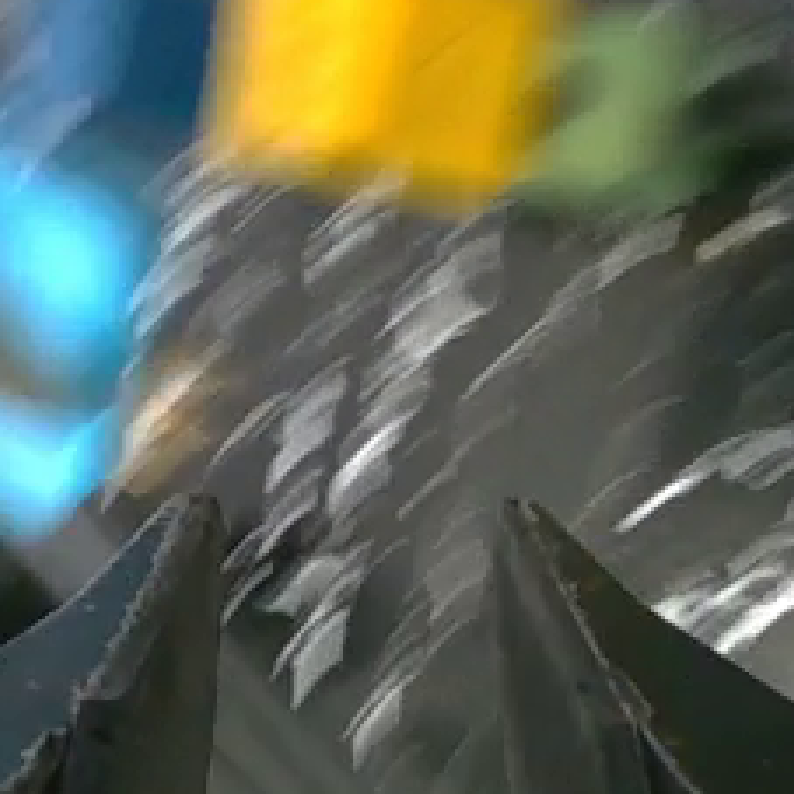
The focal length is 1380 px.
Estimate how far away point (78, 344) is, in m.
0.23
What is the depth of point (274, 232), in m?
0.50
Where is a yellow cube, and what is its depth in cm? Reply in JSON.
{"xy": [383, 40], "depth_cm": 34.5}
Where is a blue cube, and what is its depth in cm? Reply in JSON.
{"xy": [120, 26], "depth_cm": 44.0}
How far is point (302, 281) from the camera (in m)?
0.49
